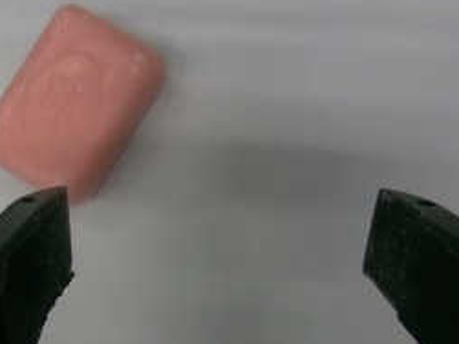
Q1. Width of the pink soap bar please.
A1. 5.4 centimeters.

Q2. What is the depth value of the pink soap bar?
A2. 16.5 centimeters.

